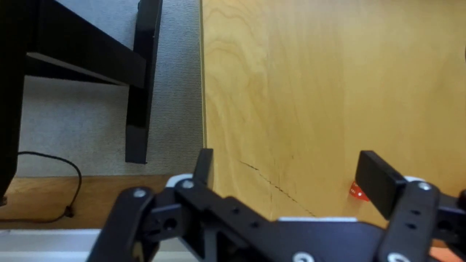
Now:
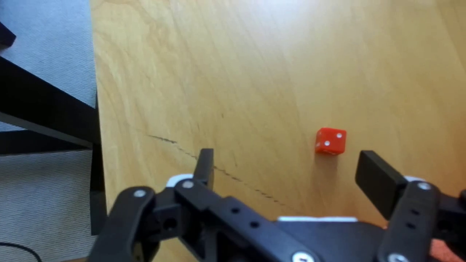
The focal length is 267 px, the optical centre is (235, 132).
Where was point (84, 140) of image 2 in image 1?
[127, 84]
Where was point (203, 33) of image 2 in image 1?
[288, 91]
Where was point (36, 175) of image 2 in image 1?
[73, 99]
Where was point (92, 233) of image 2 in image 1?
[126, 160]
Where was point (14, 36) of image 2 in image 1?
out of view
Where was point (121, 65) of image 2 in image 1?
[224, 106]
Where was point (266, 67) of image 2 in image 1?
[329, 126]
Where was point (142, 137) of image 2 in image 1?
[236, 161]
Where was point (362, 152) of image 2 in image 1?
on the gripper
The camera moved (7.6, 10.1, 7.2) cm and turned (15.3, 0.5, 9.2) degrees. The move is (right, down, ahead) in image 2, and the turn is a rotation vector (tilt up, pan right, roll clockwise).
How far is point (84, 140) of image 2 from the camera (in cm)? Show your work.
In image 1: (127, 84)
Lens distortion: small
Without the rotation = (127, 84) rotated by (-15.3, -0.5, -9.2) degrees = (124, 174)
Parallax in x = 124 − 84 = 40 px
Pixels from centre = 124 − 235 = -111 px
Depth = (focal length × move right − pixels from centre × move ahead) ÷ parallax = (267 × 7.6 − (-111) × 7.2) ÷ 40 = (2029.2 − (-799.2)) ÷ 40 = 2828.4 ÷ 40 = 70.7 cm
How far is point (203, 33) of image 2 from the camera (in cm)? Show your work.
In image 1: (288, 91)
Lens distortion: small
Without the rotation = (288, 91) rotated by (-15.3, -0.5, -9.2) degrees = (284, 155)
Parallax in y = 155 − 33 = 122 px
Pixels from centre = 155 − 132 = 23 px
Depth = (focal length × move down − pixels from centre × move ahead) ÷ parallax = (267 × 10.1 − 23 × 7.2) ÷ 122 = (2696.7 − 165.6) ÷ 122 = 2531.1 ÷ 122 = 20.7 cm
